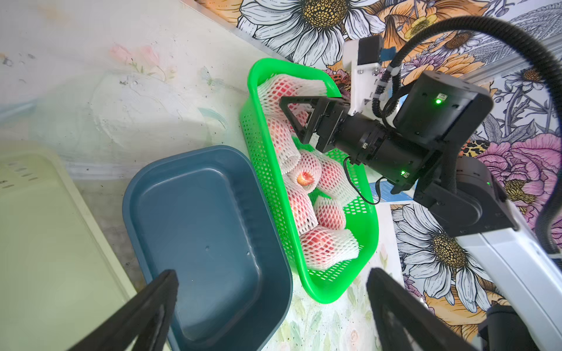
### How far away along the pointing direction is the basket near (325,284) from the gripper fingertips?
~13.6 cm

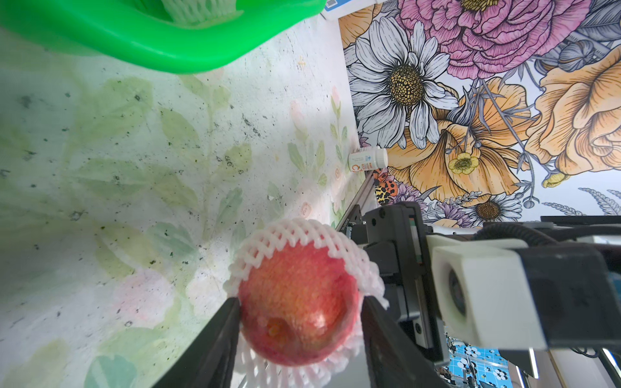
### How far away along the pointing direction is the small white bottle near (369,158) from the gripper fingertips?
~39.7 cm

